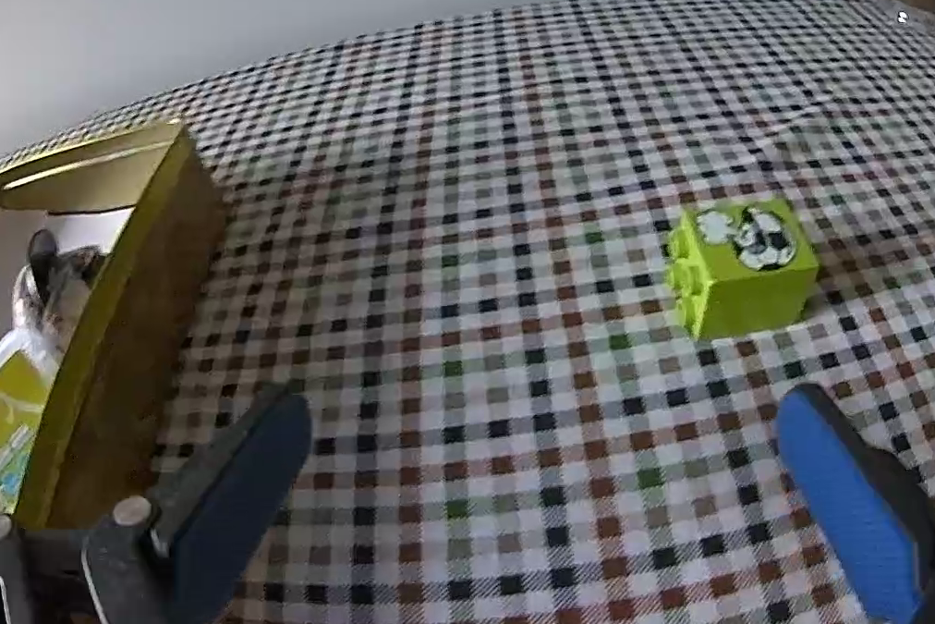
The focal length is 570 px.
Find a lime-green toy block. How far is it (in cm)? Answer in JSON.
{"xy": [740, 274], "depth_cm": 15.9}
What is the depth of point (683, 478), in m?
0.145
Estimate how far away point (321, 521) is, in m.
0.140
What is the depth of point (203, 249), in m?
0.215
